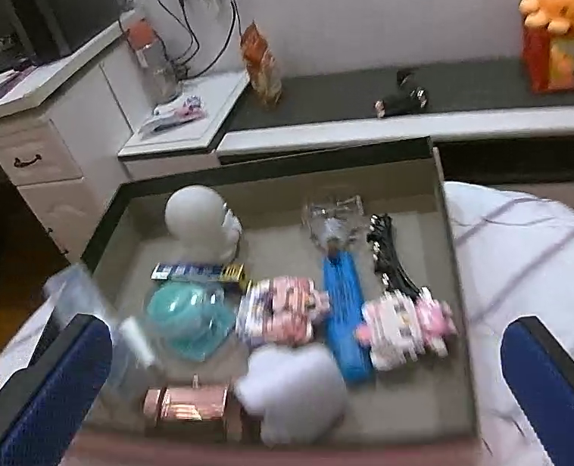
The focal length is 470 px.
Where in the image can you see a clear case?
(186, 312)

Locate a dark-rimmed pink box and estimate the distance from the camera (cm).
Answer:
[453, 244], 26.1 cm

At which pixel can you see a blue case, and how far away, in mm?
(342, 302), 303 mm

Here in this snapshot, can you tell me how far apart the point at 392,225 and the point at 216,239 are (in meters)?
0.14

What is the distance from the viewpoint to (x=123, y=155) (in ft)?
4.00

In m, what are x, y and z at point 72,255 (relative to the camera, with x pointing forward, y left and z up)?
(1.372, 0.679, -0.082)

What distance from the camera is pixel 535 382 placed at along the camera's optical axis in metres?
0.09

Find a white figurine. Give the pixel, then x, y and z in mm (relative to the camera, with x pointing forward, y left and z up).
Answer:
(201,215), at (341, 63, 12)

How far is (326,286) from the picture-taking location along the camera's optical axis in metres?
0.32

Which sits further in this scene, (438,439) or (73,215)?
(73,215)

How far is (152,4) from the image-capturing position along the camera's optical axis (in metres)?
1.26

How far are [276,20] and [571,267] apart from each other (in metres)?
1.16

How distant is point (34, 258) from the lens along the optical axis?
1.74 meters

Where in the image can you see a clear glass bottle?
(334, 215)

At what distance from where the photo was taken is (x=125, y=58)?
123.4cm

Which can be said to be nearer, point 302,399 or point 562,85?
point 302,399

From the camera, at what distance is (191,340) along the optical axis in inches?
12.36

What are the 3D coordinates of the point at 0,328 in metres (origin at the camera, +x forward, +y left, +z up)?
(1.480, 1.063, -0.378)

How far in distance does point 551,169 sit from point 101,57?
1.18 meters

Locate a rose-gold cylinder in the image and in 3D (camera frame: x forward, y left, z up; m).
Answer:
[191,402], at (0.242, 0.053, -0.094)

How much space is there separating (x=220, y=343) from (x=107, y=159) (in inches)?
39.74

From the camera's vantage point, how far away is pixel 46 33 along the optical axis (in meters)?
1.04

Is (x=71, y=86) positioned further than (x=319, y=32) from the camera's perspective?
No
